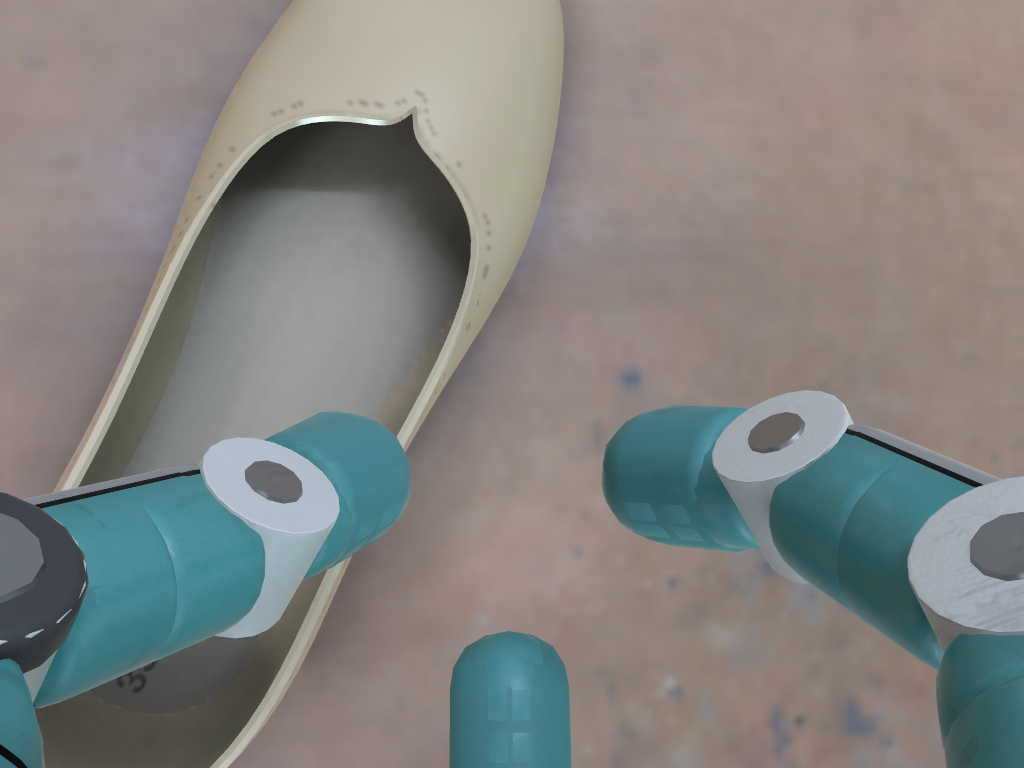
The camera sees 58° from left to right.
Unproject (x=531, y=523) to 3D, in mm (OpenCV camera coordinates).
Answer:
(5, 37, 248)

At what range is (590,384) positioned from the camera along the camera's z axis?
0.841ft

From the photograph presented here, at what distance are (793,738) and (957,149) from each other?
0.626ft

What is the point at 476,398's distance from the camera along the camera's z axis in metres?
0.247

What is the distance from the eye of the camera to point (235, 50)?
0.237 meters

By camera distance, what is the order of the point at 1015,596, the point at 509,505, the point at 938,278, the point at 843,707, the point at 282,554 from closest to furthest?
the point at 1015,596, the point at 282,554, the point at 509,505, the point at 843,707, the point at 938,278

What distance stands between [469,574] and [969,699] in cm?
18.1

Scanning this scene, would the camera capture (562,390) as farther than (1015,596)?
Yes

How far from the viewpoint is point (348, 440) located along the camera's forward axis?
0.117 m

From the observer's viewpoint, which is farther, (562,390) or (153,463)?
(562,390)

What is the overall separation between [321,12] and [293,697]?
0.538ft

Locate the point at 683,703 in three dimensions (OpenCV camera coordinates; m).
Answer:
(0.047, 0.088, 0.255)

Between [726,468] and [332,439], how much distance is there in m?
0.048

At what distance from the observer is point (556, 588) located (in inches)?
9.77

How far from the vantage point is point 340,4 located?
0.718 ft

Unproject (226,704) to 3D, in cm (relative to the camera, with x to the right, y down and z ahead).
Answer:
(-6.3, 7.1, 20.6)

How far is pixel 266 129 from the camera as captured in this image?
0.206 m

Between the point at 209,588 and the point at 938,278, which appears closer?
the point at 209,588

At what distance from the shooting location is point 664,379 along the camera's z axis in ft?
0.863

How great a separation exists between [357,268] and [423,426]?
1.73 inches

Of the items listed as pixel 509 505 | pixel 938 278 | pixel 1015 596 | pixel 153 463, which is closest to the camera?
pixel 1015 596

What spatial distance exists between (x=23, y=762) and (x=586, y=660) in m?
0.199

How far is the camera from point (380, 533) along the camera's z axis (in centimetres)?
12.2
